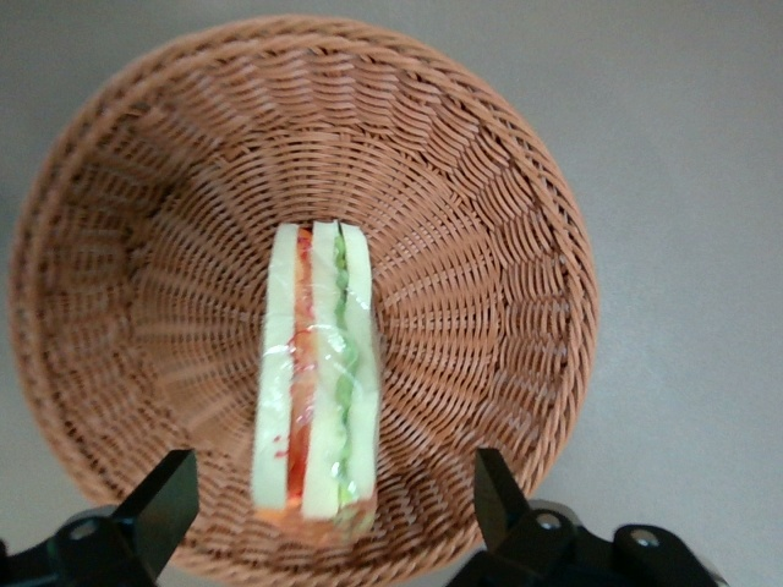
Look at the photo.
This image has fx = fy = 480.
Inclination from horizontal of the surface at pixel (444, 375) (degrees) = 1
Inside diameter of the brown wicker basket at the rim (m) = 0.272
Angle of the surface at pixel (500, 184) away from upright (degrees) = 29
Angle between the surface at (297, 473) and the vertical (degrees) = 64
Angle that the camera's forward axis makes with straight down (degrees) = 8
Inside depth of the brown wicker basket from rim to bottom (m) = 0.042
